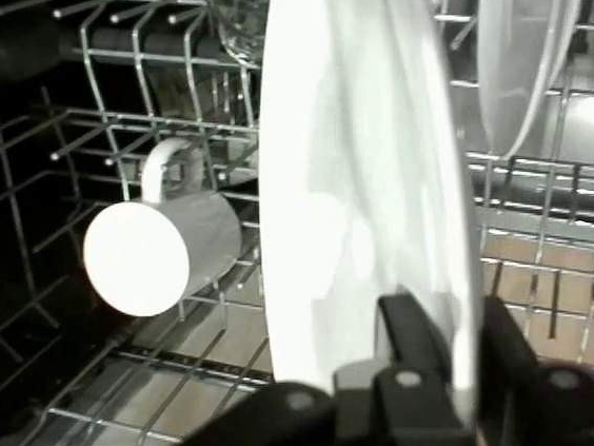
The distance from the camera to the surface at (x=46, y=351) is 0.62m.
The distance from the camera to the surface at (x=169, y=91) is 0.59m.
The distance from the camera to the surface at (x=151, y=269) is 0.53m.
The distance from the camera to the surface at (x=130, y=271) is 0.54m.
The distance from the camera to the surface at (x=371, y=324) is 0.21m.
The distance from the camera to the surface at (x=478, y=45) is 0.49m.
